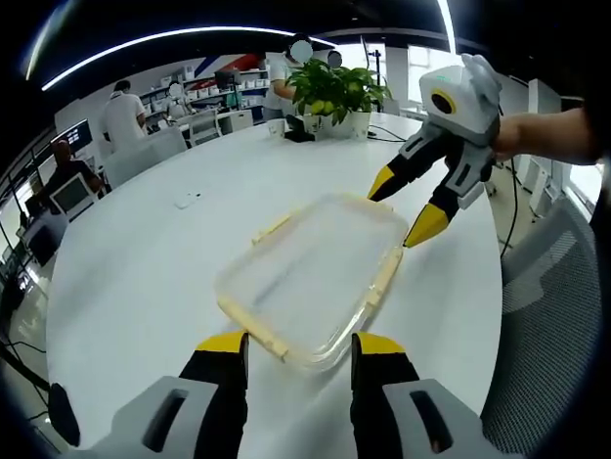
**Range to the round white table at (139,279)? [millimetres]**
230 mm.

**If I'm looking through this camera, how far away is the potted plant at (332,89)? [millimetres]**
593 mm.

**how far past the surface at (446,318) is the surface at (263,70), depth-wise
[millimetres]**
4547 mm.

